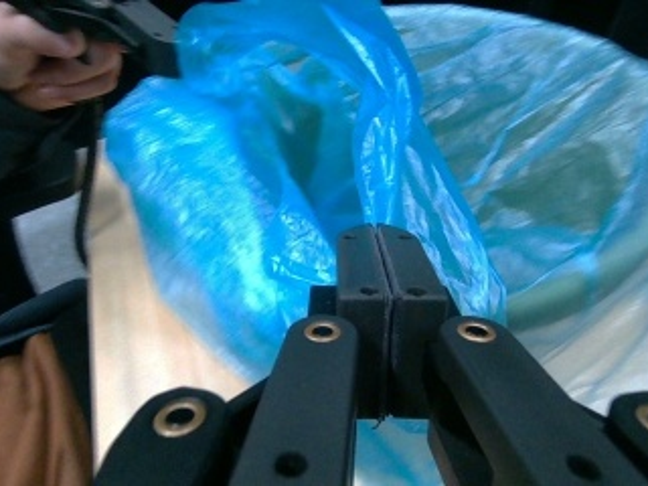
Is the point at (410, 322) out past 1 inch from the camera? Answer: yes
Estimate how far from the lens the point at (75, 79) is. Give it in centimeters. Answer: about 29.3 centimeters
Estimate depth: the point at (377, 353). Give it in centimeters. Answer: about 7.9 centimeters
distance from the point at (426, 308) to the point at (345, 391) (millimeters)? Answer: about 25 millimeters
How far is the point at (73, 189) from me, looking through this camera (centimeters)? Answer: about 42.3 centimeters
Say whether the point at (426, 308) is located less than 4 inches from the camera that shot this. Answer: yes
